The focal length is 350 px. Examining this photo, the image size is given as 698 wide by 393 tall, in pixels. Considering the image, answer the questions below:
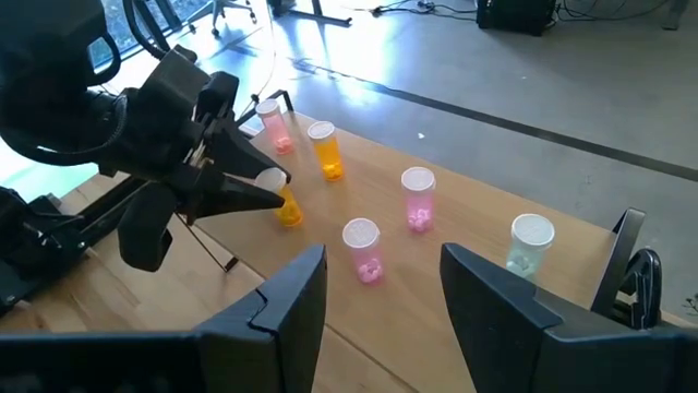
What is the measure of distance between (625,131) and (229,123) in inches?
79.56

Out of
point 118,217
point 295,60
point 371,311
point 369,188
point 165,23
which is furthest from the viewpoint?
point 165,23

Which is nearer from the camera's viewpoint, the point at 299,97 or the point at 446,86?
the point at 446,86

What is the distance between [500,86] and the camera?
2084mm

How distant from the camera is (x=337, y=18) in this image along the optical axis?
298.4 centimetres

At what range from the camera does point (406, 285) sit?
293 millimetres

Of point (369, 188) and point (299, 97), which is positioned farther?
point (299, 97)

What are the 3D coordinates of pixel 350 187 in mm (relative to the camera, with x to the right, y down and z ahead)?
(-6, -10, 373)

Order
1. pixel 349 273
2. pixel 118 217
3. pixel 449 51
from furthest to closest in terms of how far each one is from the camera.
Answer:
pixel 449 51 > pixel 118 217 > pixel 349 273

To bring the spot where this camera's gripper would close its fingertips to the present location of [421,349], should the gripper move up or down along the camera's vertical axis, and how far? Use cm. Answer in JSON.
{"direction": "down", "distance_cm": 9.3}

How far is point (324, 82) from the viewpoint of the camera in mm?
2402

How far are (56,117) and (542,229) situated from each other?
0.328 meters

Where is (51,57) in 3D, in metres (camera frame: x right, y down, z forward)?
(-0.183, -0.084, 0.209)

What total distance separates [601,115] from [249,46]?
8.438 feet

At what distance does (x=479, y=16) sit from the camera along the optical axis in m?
2.509

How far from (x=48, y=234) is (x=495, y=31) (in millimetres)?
2739

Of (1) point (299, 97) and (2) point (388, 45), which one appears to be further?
(2) point (388, 45)

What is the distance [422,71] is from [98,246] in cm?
212.1

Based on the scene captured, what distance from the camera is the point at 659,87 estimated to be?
188.4 centimetres

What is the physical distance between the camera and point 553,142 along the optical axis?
173.1 centimetres

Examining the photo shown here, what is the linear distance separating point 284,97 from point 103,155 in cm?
26.5

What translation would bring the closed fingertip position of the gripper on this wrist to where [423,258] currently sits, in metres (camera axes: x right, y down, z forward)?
(0.048, 0.034, 0.199)

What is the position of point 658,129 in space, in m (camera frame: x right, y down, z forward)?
(1.464, -0.329, 1.698)

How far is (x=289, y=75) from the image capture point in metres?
2.526

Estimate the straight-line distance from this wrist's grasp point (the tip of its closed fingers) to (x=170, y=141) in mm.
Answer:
217

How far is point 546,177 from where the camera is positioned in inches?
62.89

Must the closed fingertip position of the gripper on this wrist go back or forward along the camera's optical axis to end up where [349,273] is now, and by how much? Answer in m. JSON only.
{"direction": "forward", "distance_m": 0.199}
